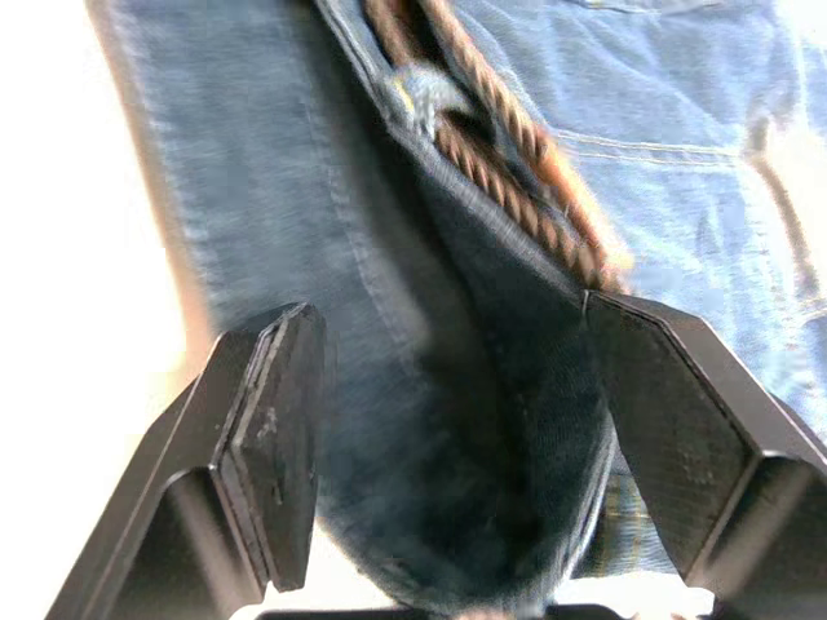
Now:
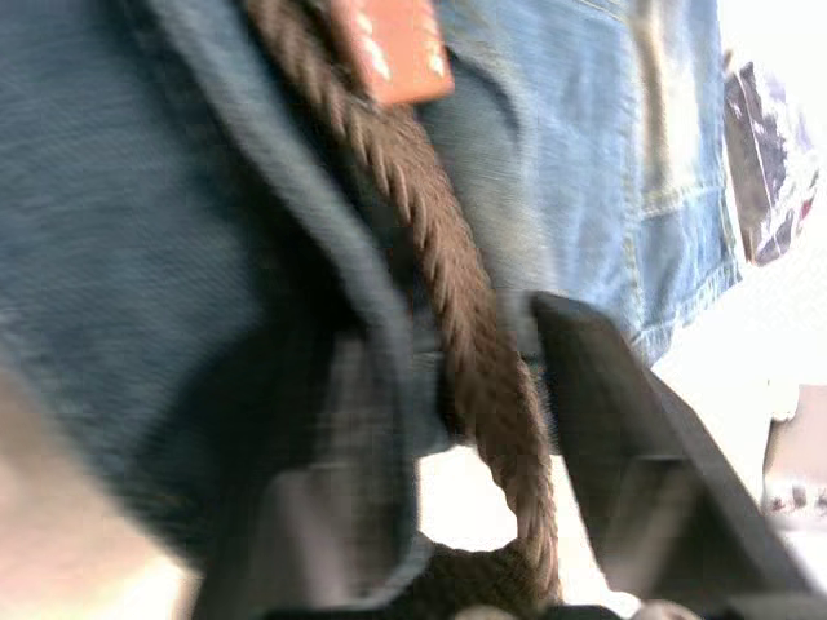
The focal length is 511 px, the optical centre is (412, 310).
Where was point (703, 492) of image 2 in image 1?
on the gripper
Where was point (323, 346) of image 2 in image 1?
on the gripper
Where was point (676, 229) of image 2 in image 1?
out of view
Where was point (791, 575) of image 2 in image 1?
on the gripper
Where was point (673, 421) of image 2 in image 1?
on the gripper
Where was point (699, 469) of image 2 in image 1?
on the gripper
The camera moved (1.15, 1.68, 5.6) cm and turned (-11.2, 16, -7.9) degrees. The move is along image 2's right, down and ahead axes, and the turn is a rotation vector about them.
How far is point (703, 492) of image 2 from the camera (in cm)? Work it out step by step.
Same point in image 1: it moves with the camera, so can't triangulate
Depth by eye ~ 5.9 cm
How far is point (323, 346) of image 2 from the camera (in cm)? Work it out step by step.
Same point in image 1: it moves with the camera, so can't triangulate
Depth by eye ~ 7.5 cm
